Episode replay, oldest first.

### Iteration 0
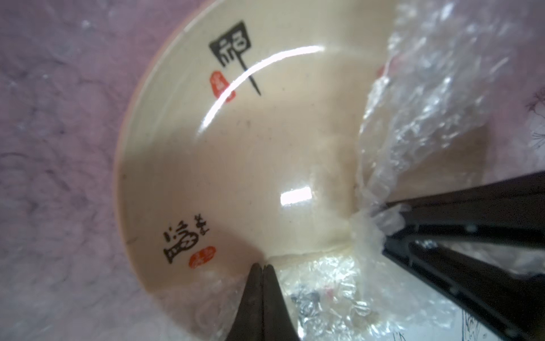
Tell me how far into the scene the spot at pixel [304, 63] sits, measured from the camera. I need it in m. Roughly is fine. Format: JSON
{"estimate_m": 0.07}

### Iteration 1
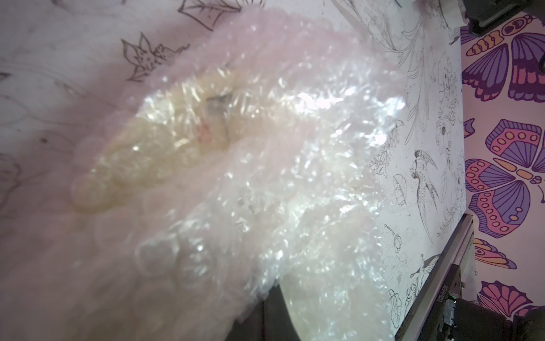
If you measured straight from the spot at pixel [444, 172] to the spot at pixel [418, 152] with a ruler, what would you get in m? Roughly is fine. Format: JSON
{"estimate_m": 0.14}

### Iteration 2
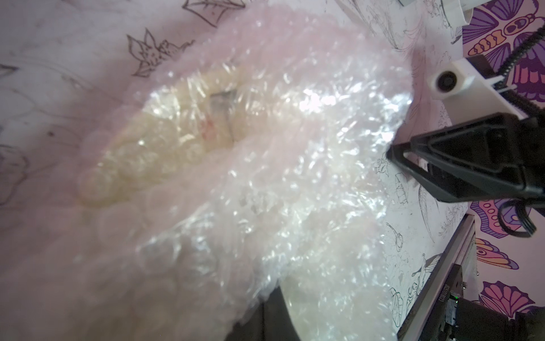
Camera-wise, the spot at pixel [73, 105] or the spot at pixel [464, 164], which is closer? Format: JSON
{"estimate": "spot at pixel [73, 105]"}
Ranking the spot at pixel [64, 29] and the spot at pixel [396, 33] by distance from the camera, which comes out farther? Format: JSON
{"estimate": "spot at pixel [396, 33]"}
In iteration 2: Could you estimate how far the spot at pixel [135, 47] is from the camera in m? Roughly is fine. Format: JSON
{"estimate_m": 0.07}
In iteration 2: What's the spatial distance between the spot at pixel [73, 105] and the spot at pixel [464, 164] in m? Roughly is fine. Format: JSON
{"estimate_m": 0.26}

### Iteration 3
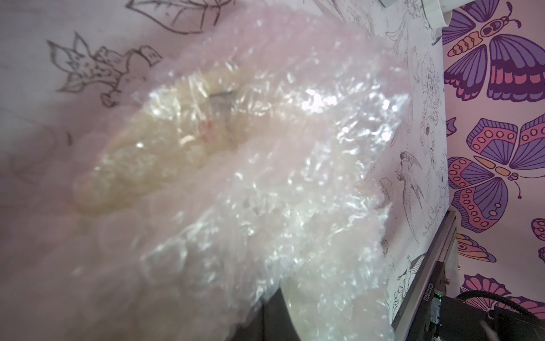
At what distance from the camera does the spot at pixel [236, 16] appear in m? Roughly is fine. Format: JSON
{"estimate_m": 0.09}
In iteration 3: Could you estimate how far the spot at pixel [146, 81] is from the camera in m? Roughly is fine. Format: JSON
{"estimate_m": 0.07}
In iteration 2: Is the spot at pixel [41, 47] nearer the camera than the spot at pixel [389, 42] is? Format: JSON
{"estimate": true}
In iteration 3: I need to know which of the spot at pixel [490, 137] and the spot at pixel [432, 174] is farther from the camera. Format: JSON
{"estimate": "spot at pixel [490, 137]"}
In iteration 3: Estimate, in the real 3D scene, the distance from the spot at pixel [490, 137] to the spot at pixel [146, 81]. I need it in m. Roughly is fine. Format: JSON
{"estimate_m": 0.67}
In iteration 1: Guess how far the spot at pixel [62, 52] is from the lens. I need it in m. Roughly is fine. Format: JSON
{"estimate_m": 0.06}
